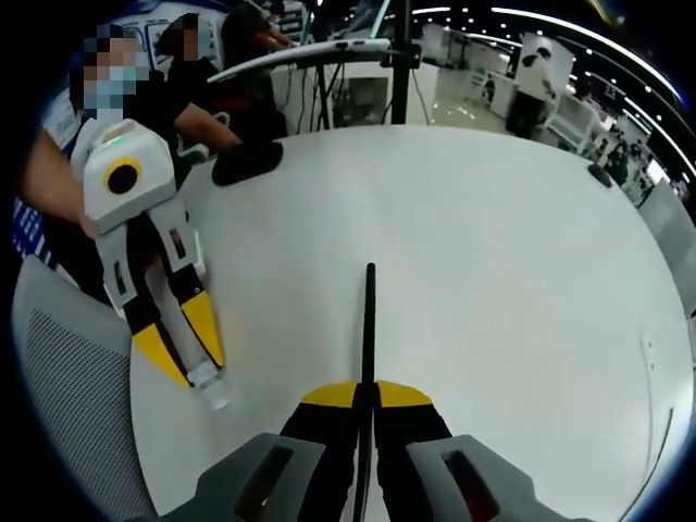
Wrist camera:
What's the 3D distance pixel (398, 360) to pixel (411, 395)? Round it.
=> 5 centimetres
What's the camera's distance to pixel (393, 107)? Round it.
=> 41 centimetres
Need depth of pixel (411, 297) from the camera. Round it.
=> 16 centimetres
